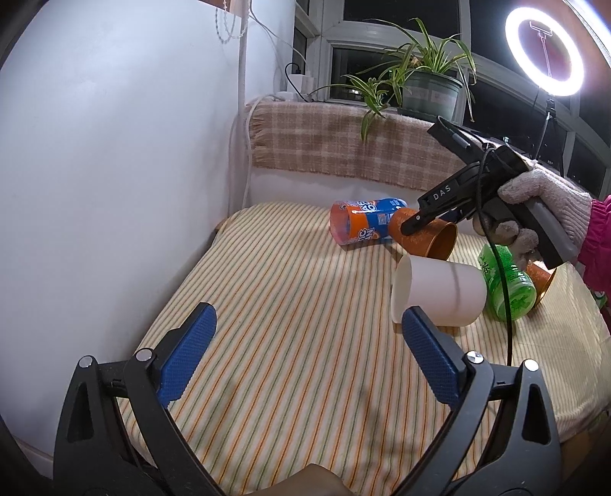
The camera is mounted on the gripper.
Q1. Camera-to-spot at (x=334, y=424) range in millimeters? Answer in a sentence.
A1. That's 143 millimeters.

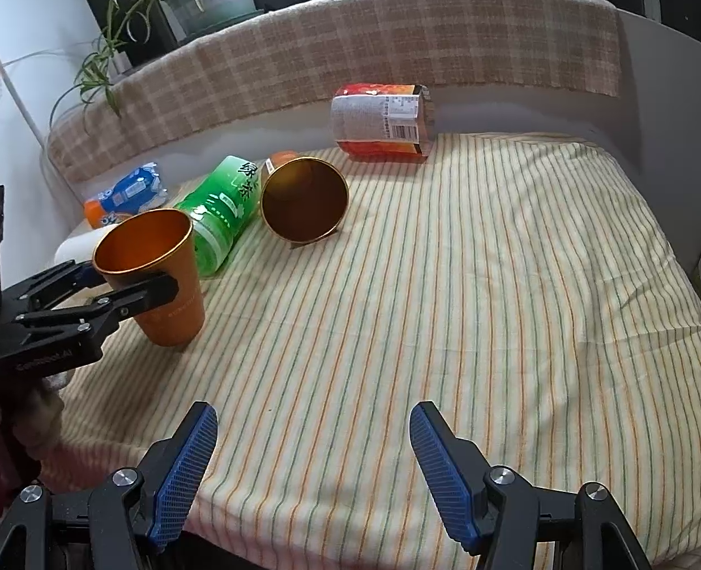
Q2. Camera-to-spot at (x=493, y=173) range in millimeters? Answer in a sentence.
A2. That's 298 millimeters.

